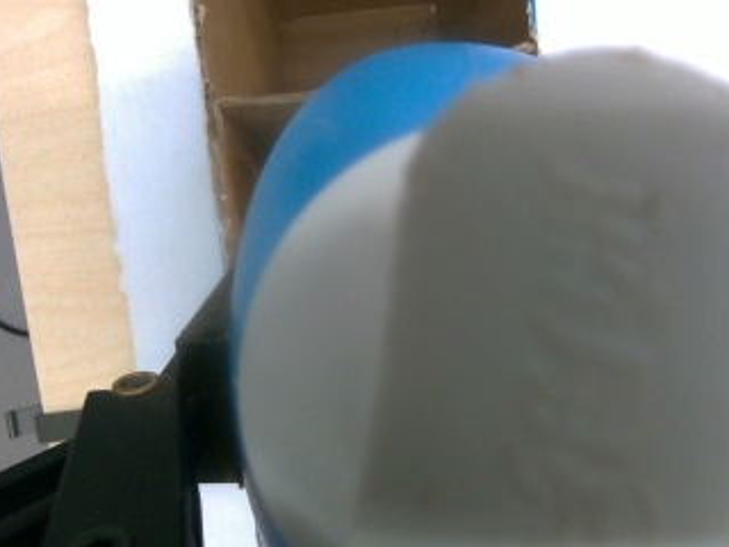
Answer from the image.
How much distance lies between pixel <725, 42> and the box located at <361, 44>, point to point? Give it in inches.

8.7 inches

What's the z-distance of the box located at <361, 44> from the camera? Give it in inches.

12.0 inches

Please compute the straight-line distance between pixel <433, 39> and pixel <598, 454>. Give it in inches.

11.7 inches

